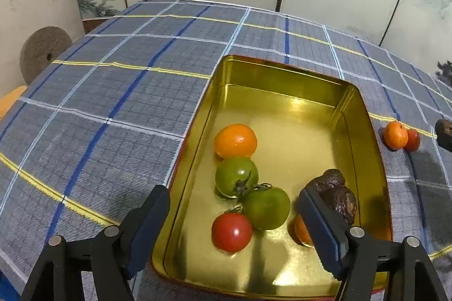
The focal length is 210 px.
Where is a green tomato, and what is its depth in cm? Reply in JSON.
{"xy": [237, 174], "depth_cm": 16.3}
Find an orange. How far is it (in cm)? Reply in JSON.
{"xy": [237, 139], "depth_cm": 18.8}
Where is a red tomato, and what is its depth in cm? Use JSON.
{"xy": [231, 229], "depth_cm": 14.0}
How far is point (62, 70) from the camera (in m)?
0.286
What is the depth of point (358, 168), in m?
0.204
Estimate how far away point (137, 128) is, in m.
0.223
